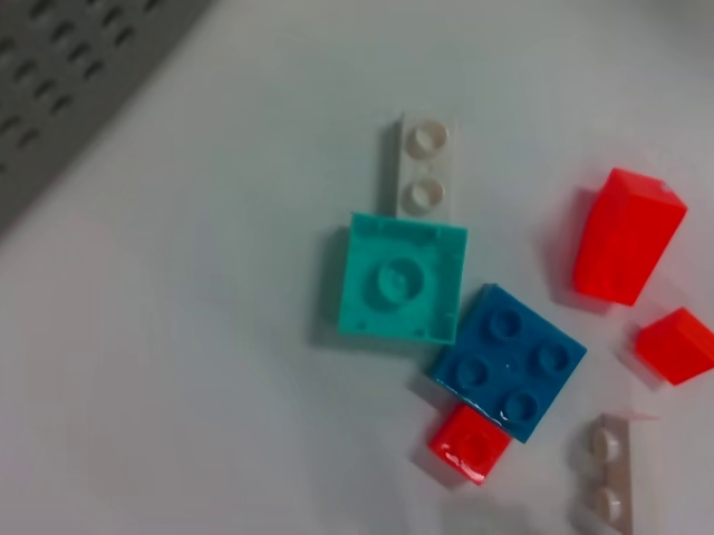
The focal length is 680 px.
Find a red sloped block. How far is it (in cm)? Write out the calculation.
Pixel: (636, 214)
Opposite edges: (590, 295), (656, 178)
Apparent span = √((656 − 590)² + (295 − 178)²) = 134 px
True span ≈ 3.6 cm
Depth = focal length × true span ÷ apparent span = 680 × 3.6 ÷ 134 = 18.3 cm
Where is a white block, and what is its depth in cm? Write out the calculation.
Pixel: (427, 136)
Opposite edges: (399, 166), (451, 169)
Apparent span = √((451 − 399)² + (169 − 166)²) = 52 px
True span ≈ 1.4 cm
Depth = focal length × true span ÷ apparent span = 680 × 1.4 ÷ 52 = 18.3 cm
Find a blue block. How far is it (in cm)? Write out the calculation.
Pixel: (511, 361)
Opposite edges: (460, 329), (554, 396)
Apparent span = √((554 − 460)² + (396 − 329)²) = 115 px
True span ≈ 3.1 cm
Depth = focal length × true span ÷ apparent span = 680 × 3.1 ÷ 115 = 18.3 cm
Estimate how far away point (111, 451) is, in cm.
18.4
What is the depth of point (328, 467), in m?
0.188
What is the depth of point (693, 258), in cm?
19.9
